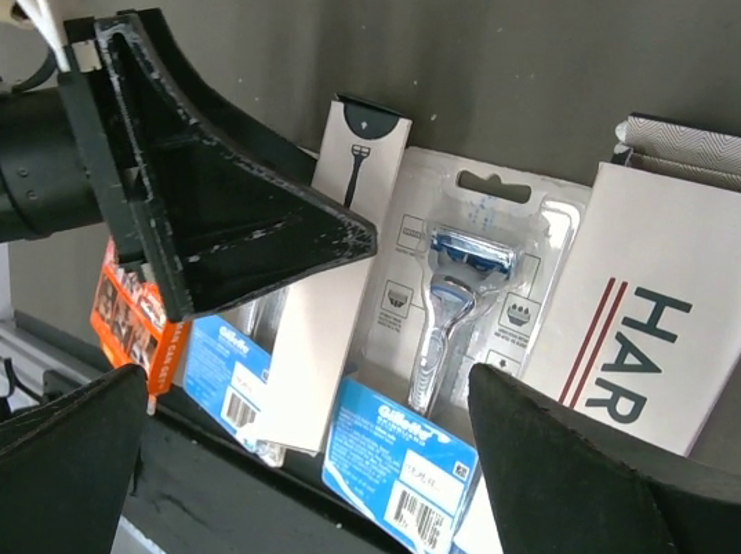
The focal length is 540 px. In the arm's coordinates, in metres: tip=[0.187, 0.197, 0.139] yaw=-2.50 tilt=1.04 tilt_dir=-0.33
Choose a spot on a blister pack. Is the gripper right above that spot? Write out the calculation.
Blister pack: pixel (445, 339)
Going straight down, the gripper lands at: (505, 331)
Gap right in the image ≈ -0.026 m
Gap up in the image ≈ -0.006 m
Image right, in the arm's axes = (cos(yaw), sin(yaw)) = (cos(-2.50), sin(-2.50)) = (-0.801, -0.598)
Image up, in the arm's axes = (-sin(yaw), cos(yaw)) = (0.598, -0.801)
Move = gap right × image right + gap up × image up = -0.026 × (-0.801, -0.598) + (-0.006) × (0.598, -0.801) = (0.017, 0.020) m
Goal = tip + move = (0.187, 0.197) + (0.017, 0.020) = (0.204, 0.217) m
Length of the move = √(0.017² + 0.020²) = 0.026 m
Lined up (within 0.02 m)? 0.026 ≥ 0.02, so no
